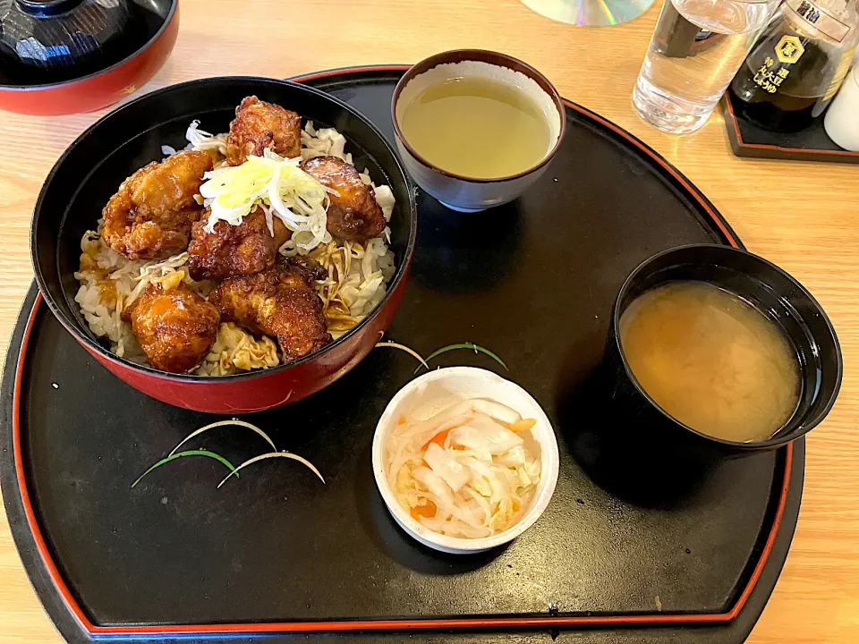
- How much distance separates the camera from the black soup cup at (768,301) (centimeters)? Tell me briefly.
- Roughly 42.3 centimeters from the viewpoint.
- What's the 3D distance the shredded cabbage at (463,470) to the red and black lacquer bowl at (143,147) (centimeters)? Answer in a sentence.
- That's roughly 21.4 centimeters.
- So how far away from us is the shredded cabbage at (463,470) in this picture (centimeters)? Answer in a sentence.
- The camera is 39.2 centimeters from the shredded cabbage at (463,470).
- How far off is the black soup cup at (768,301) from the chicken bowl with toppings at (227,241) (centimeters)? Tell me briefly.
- Around 24.4 centimeters.
